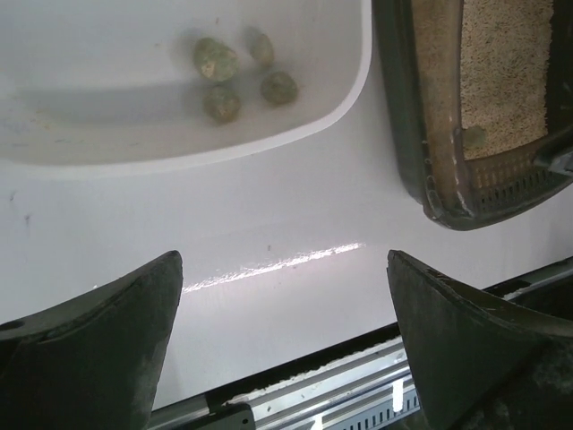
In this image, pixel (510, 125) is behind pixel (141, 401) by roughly twenty-nine centimetres.
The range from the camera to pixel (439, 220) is thirty-four centimetres.
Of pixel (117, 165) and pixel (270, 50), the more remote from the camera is pixel (270, 50).
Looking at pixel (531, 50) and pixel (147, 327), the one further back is pixel (531, 50).
